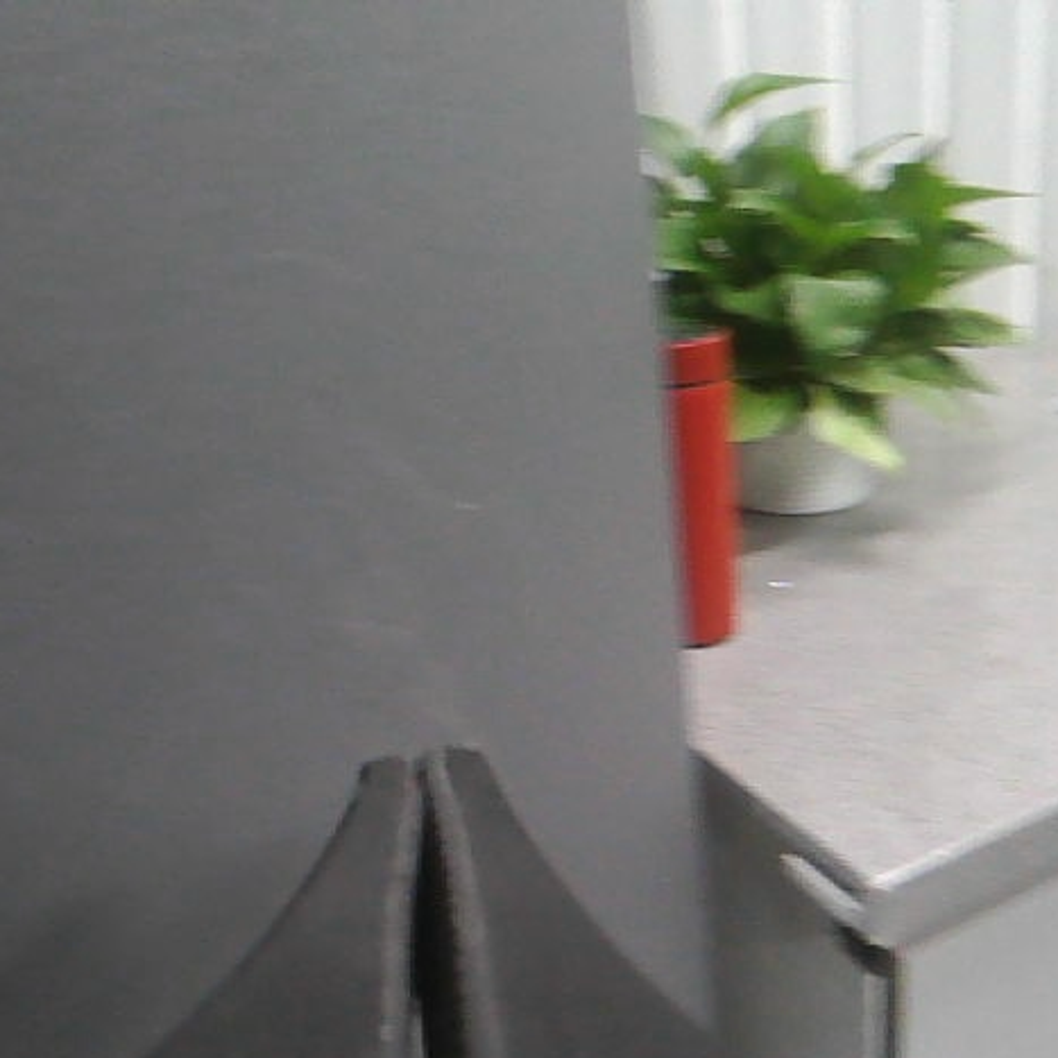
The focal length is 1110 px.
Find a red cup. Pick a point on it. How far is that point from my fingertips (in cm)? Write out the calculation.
Where the fingertips would meet: at (432, 821), depth ≈ 11.7 cm
Red cup: at (705, 485), depth ≈ 77.0 cm
Forward = object depth - fingertip depth = 77.0 - 11.7 = 65.3 cm
Right of the fingertips ≈ 19.4 cm
Down from the fingertips ≈ -5.6 cm
Distance = √(forward² + right² + down²) = √(65.3² + 19.4² + (-5.6)²) = 68.4 cm
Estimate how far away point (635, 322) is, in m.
0.41
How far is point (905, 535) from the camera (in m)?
0.94
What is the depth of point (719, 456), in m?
0.77
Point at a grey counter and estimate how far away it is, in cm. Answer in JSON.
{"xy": [939, 683], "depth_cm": 73.2}
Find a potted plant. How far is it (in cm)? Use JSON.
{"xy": [814, 272], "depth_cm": 88.6}
